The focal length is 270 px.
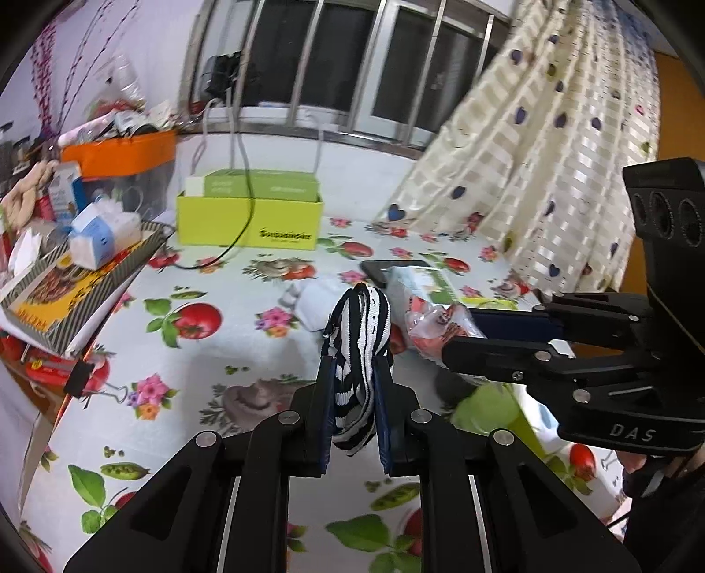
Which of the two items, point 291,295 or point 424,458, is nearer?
point 424,458

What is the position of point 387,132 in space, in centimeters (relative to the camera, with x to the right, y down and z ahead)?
(9.6, -43.1, 61.5)

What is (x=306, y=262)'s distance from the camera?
47.0 centimetres

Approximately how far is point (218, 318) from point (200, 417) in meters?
0.139

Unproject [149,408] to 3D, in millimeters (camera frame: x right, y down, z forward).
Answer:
(-196, 109, 194)

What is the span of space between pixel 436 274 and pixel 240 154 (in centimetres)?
51.6

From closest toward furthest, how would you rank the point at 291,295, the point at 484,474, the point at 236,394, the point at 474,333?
the point at 484,474, the point at 474,333, the point at 236,394, the point at 291,295

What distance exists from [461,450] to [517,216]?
0.823 m

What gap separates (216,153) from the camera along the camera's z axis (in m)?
0.527

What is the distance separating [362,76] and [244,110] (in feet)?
0.948

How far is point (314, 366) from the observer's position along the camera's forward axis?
0.954 ft

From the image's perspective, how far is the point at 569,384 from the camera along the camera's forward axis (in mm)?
70

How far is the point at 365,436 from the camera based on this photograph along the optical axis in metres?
0.108

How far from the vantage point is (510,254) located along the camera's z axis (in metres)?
0.703

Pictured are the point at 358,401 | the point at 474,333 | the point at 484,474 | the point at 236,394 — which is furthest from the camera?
the point at 236,394

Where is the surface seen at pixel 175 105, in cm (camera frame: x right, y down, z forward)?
(-41.8, -45.6, 42.3)

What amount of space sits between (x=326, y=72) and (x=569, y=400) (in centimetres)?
76.1

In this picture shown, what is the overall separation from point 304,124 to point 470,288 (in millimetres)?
532

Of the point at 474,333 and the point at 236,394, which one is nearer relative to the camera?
the point at 474,333

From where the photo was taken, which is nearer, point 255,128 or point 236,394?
point 236,394

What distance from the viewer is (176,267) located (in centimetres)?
37.4

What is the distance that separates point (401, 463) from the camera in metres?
0.065

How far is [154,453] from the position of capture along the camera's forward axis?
0.529 feet
